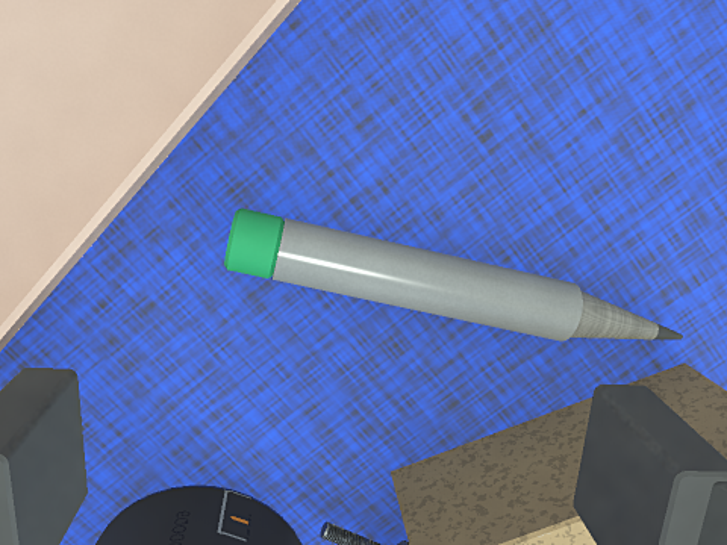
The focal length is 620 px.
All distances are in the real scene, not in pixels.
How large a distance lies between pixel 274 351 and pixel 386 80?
7.8 centimetres

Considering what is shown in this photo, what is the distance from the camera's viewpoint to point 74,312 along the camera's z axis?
0.16 meters

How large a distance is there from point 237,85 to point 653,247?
0.12 meters

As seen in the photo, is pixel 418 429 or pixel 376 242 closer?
pixel 376 242

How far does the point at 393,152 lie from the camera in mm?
160

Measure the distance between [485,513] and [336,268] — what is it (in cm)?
7.1

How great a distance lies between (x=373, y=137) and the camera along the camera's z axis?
0.519ft

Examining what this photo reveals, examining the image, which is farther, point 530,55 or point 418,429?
point 418,429

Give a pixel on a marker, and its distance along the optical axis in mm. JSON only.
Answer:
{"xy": [426, 280], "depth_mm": 153}

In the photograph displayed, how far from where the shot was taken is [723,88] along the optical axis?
0.17 m

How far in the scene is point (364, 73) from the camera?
0.505 ft

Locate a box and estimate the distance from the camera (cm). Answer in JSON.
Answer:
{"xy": [542, 465], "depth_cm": 16.4}

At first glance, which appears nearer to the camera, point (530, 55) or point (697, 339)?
point (530, 55)

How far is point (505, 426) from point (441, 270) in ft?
0.19

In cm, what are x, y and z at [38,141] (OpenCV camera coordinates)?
(-8.0, -3.2, 14.7)

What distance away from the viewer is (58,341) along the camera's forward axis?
16.3 cm

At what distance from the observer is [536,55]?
0.16 meters

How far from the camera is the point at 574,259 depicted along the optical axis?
173mm

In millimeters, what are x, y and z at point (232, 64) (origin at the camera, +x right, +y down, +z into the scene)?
(-28, -45, 132)
